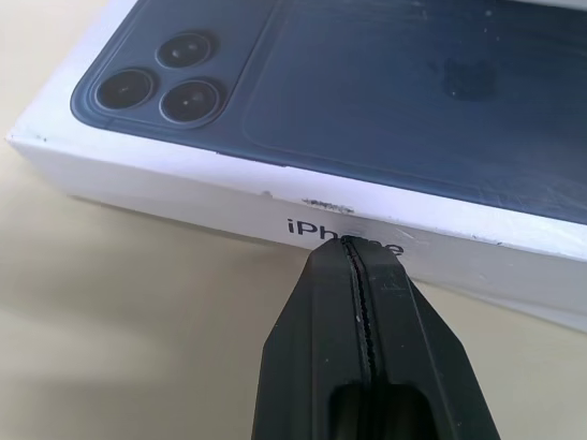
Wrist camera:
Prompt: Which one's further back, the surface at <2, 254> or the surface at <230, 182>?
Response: surface at <2, 254>

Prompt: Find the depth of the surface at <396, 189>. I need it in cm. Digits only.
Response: 9.0

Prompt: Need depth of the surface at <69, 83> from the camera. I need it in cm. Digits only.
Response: 11.3

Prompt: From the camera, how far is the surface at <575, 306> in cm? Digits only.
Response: 9.9

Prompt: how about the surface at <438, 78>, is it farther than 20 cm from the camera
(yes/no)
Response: no

